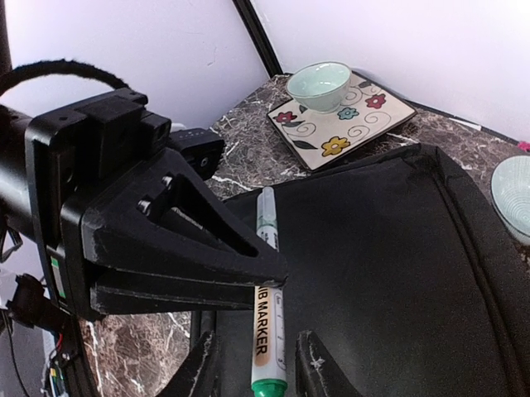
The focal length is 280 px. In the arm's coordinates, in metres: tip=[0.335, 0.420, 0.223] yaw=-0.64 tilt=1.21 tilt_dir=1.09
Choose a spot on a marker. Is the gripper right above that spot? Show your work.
Marker: pixel (269, 327)
Spot straight below the gripper: (258, 342)
Error right in the picture ≈ 0.004 m
Error up in the picture ≈ 0.006 m
Picture right, in the arm's axes = (cos(yaw), sin(yaw)) = (cos(-0.64), sin(-0.64)) = (0.802, -0.597)
Picture up, in the arm's axes = (-sin(yaw), cos(yaw)) = (0.597, 0.802)
Move = error right · picture right + error up · picture up = 0.004 · (0.802, -0.597) + 0.006 · (0.597, 0.802) = (0.007, 0.002) m
Target = tip + move = (0.335, 0.420) + (0.007, 0.002) = (0.342, 0.422) m
Distance to move = √(0.007² + 0.002²) = 0.007 m
Lined up (within 0.02 m)? 0.007 < 0.02, so yes
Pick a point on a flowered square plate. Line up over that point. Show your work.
Flowered square plate: pixel (364, 120)
Spot straight below the gripper: (258, 342)
Error right in the picture ≈ 0.114 m
Error up in the picture ≈ 0.368 m
Picture right, in the arm's axes = (cos(yaw), sin(yaw)) = (cos(-0.64), sin(-0.64)) = (0.802, -0.597)
Picture up, in the arm's axes = (-sin(yaw), cos(yaw)) = (0.597, 0.802)
Move = error right · picture right + error up · picture up = 0.114 · (0.802, -0.597) + 0.368 · (0.597, 0.802) = (0.311, 0.227) m
Target = tip + move = (0.335, 0.420) + (0.311, 0.227) = (0.646, 0.647) m
Distance to move = √(0.311² + 0.227²) = 0.385 m
Lined up to begin with (within 0.02 m)? 0.385 ≥ 0.02, so no
